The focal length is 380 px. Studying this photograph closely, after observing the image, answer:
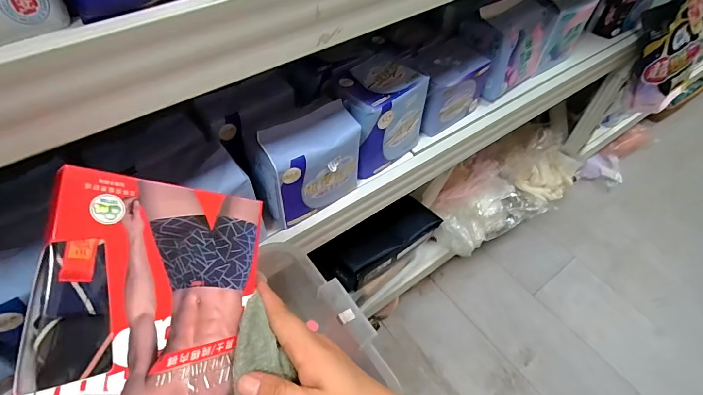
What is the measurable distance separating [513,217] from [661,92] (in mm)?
399

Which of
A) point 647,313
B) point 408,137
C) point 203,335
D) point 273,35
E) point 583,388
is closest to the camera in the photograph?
point 203,335

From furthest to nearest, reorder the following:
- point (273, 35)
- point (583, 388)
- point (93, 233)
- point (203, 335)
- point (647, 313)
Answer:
point (647, 313) → point (583, 388) → point (273, 35) → point (203, 335) → point (93, 233)

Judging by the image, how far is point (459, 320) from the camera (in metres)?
1.041

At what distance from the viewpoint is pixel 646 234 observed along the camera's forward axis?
3.608ft

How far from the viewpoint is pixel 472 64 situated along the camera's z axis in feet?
1.817

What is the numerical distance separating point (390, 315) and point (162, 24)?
93.4cm

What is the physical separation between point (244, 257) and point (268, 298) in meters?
0.037

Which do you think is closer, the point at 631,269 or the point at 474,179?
the point at 474,179

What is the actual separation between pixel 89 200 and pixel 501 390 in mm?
975

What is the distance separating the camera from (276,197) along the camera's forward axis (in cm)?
44.7

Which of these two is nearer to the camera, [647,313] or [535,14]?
[535,14]

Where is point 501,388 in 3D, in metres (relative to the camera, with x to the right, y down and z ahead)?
(0.360, 0.458, 0.918)

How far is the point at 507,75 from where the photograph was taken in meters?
0.616

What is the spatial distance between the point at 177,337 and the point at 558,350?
1.011 meters

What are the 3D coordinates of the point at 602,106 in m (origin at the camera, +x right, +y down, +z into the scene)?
(0.635, -0.229, 0.970)

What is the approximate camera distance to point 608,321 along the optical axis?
1008 millimetres

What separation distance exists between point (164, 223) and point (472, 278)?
992 mm

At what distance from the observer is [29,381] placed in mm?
213

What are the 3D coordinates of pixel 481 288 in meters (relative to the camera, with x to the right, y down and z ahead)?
(0.367, 0.259, 1.083)

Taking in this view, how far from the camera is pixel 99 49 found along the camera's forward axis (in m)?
0.231

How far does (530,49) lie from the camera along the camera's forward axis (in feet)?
2.054

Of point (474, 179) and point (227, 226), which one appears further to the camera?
point (474, 179)
